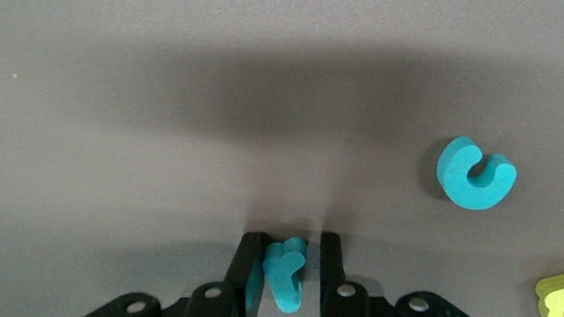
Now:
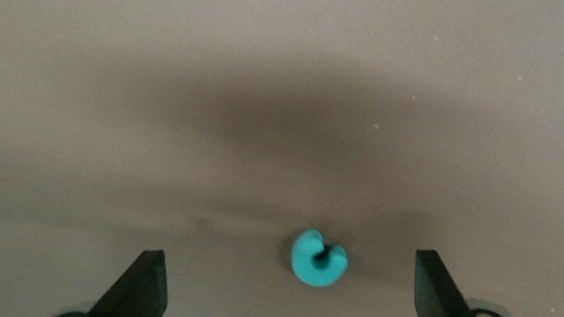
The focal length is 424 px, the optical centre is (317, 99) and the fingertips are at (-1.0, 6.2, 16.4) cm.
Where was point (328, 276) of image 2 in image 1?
[492, 194]
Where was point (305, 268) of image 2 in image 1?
[461, 188]
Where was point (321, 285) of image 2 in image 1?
[486, 208]
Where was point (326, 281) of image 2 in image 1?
[491, 201]
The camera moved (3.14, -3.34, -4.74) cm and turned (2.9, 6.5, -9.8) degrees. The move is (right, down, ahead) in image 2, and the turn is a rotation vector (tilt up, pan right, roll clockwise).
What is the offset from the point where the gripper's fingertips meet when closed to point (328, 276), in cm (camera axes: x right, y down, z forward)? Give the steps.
Same point in image 1: (492, 194)
Lens distortion: small
With the camera's turn undone = (492, 194) rotated by (-2.9, -6.5, 9.8) degrees = (420, 237)
Shift in x = 420 - 328 = 92 px
Pixels from centre = 420 - 317 = 103 px
Depth = (focal length * move right - pixels from centre * move ahead) / shift = (424 * 3.14 - 103 * (-4.74)) / 92 = (1331.36 - (-488.22)) / 92 = 1819.58 / 92 = 19.8 cm
Right of the camera = (x - centre x) * depth / focal length = (328 - 317) * 19.8 / 424 = 0.5 cm
Down from the camera = (y - centre y) * depth / focal length = (276 - 99) * 19.8 / 424 = 8.3 cm
From the fingertips = (right, down, depth) - fingertips = (0.5, 8.3, 19.8) - (-1.0, 6.2, 16.4) = (1.5, 2.1, 3.4) cm
Would the fingertips close on that exact spot? no
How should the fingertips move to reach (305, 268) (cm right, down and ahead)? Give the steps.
Same point in image 1: (461, 188)
Lens distortion: small
With the camera's turn undone = (461, 188) rotated by (-2.9, -6.5, 9.8) degrees = (392, 227)
Shift in x = 392 - 305 = 87 px
Pixels from centre = 392 - 317 = 75 px
Depth = (focal length * move right - pixels from centre * move ahead) / shift = (424 * 3.14 - 75 * (-4.74)) / 87 = (1331.36 - (-355.5)) / 87 = 1686.86 / 87 = 19.4 cm
Right of the camera = (x - centre x) * depth / focal length = (305 - 317) * 19.4 / 424 = -0.5 cm
Down from the camera = (y - centre y) * depth / focal length = (268 - 99) * 19.4 / 424 = 7.7 cm
From the fingertips = (right, down, depth) - fingertips = (-0.5, 7.7, 19.4) - (-1.0, 6.2, 16.4) = (0.5, 1.5, 3.0) cm
Would the fingertips close on that exact spot? no
